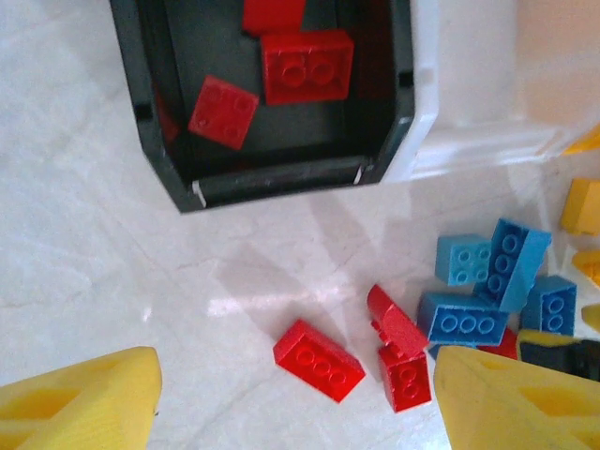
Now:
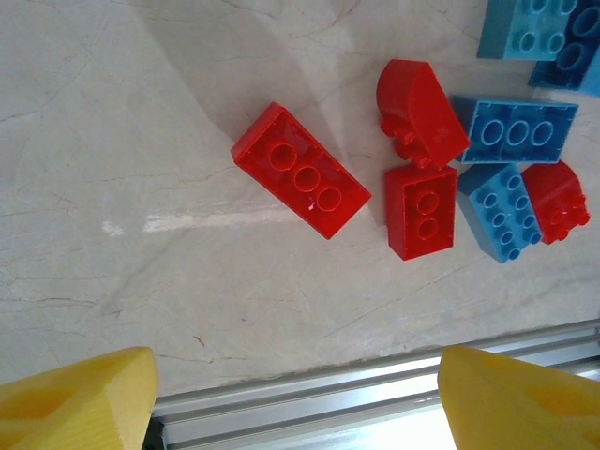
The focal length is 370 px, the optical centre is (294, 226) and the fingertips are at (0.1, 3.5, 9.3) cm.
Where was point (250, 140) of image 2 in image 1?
[285, 349]
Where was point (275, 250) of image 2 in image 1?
[303, 404]
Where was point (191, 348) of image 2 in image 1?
out of view
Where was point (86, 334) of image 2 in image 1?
out of view
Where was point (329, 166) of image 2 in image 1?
[336, 359]
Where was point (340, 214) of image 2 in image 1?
[345, 387]
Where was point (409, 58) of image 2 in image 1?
[385, 285]
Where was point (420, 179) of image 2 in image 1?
[399, 362]
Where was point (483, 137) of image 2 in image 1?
[442, 326]
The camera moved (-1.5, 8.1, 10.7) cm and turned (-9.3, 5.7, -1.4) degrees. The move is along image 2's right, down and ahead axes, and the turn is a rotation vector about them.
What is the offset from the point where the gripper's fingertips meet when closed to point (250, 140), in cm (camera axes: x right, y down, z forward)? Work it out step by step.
Same point in image 1: (285, 349)
Lens distortion: small
With the camera's turn undone = (285, 349) rotated by (9.3, -5.7, 1.4) degrees = (247, 285)
Shift in y = 285 - 140 = 145 px
Pixels from centre = 285 - 226 = 59 px
Depth = (focal length * move down - pixels from centre * move ahead) / shift = (370 * 8.1 - 59 * 10.7) / 145 = (2997 - 631.3) / 145 = 2365.7 / 145 = 16.3 cm
Right of the camera = (x - centre x) * depth / focal length = (250 - 294) * 16.3 / 370 = -1.9 cm
Down from the camera = (y - centre y) * depth / focal length = (140 - 226) * 16.3 / 370 = -3.8 cm
Offset = (right, down, depth) - fingertips = (-1.9, -3.8, 16.3) - (0.1, 3.5, 9.3) = (-2.0, -7.3, 7.0) cm
Would closing now pinch that exact spot? no
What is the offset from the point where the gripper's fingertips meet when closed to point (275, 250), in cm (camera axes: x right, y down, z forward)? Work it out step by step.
Same point in image 1: (303, 404)
Lens distortion: small
With the camera's turn undone = (303, 404) rotated by (9.3, -5.7, 1.4) degrees = (263, 335)
Shift in y = 335 - 250 = 85 px
Pixels from centre = 335 - 226 = 109 px
Depth = (focal length * move down - pixels from centre * move ahead) / shift = (370 * 8.1 - 109 * 10.7) / 85 = (2997 - 1166.3) / 85 = 1830.7 / 85 = 21.5 cm
Right of the camera = (x - centre x) * depth / focal length = (275 - 294) * 21.5 / 370 = -1.1 cm
Down from the camera = (y - centre y) * depth / focal length = (250 - 226) * 21.5 / 370 = 1.4 cm
Offset = (right, down, depth) - fingertips = (-1.1, 1.4, 21.5) - (0.1, 3.5, 9.3) = (-1.2, -2.1, 12.2) cm
Would closing now pinch that exact spot? no
